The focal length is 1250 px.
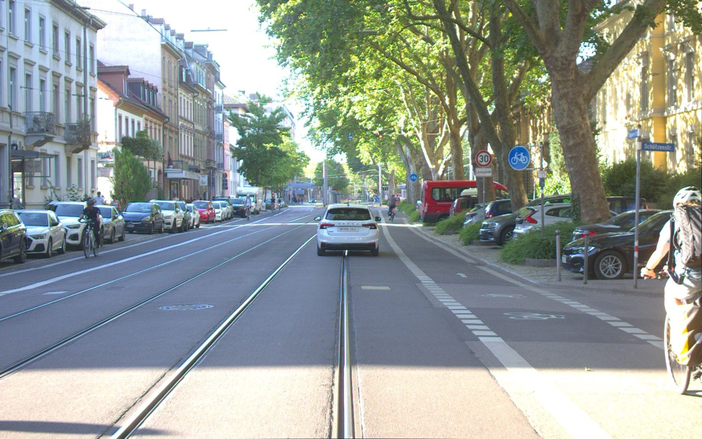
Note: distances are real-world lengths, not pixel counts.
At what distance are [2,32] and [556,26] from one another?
30.2 m

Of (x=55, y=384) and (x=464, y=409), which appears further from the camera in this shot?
(x=55, y=384)

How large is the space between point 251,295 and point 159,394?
10.5 m

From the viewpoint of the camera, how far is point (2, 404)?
9.59 m

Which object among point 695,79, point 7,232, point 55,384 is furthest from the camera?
point 695,79

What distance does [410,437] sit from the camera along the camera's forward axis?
8080mm

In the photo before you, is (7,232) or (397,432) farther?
(7,232)

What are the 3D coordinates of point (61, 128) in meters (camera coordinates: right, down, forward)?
(-14.02, -4.23, 61.29)

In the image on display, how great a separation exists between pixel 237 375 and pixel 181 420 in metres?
2.37

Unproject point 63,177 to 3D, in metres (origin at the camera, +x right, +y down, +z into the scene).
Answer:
(-14.97, -1.97, 65.61)

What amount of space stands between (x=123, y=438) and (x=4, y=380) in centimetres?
331

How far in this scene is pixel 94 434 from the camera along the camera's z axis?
27.2 ft

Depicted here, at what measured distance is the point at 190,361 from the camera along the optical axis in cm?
1214

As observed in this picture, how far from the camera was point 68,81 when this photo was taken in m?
66.9

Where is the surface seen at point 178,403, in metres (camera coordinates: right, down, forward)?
(-1.29, 1.42, 9.50)

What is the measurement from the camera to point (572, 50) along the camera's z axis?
103 ft

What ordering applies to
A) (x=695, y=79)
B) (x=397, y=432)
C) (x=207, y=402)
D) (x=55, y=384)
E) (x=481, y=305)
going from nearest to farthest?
(x=397, y=432) < (x=207, y=402) < (x=55, y=384) < (x=481, y=305) < (x=695, y=79)

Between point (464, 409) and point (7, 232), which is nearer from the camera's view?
point (464, 409)

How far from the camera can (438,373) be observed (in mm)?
11179

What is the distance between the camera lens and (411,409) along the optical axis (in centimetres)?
916

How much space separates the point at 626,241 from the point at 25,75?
130 ft

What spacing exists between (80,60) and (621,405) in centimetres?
6391

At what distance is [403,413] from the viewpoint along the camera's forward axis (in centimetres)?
907
